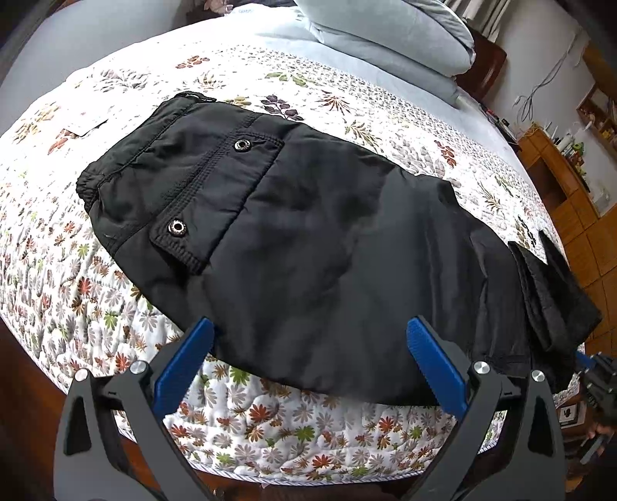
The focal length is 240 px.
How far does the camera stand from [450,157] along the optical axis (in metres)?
0.454

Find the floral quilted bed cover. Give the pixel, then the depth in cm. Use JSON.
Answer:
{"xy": [269, 431], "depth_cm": 13.4}

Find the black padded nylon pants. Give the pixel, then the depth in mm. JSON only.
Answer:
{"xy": [308, 231], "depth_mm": 171}

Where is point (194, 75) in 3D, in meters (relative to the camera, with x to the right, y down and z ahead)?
(-0.224, -0.352, 0.325)

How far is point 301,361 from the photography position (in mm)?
130

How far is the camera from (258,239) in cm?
15.3

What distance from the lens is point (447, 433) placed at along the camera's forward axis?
160 millimetres

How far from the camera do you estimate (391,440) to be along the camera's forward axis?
0.150m

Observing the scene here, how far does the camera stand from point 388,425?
15.8cm

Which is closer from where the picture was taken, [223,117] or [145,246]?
[145,246]

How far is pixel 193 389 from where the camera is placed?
0.430 ft

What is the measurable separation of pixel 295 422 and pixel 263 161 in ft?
0.660

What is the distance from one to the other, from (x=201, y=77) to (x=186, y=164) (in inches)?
13.26

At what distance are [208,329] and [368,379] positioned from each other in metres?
0.104

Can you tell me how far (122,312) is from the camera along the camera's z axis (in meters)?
0.131

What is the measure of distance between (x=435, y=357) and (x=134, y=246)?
0.164 meters

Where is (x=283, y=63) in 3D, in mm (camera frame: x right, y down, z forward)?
(-65, -488, 459)

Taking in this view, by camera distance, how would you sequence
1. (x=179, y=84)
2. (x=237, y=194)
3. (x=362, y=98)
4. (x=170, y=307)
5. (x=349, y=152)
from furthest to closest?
(x=362, y=98) > (x=179, y=84) > (x=349, y=152) > (x=237, y=194) > (x=170, y=307)

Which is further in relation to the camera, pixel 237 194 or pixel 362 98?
pixel 362 98
